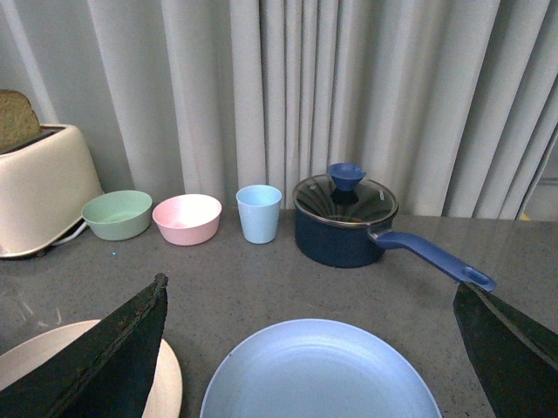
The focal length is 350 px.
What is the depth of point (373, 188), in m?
0.590
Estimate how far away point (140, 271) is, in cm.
53.3
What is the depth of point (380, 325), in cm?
44.9
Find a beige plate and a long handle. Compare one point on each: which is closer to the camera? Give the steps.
Beige plate: pixel (30, 354), depth ≈ 37.2 cm
Long handle: pixel (390, 239), depth ≈ 47.3 cm
Compare the depths: 37.2 < 47.3
Closer to the camera: beige plate
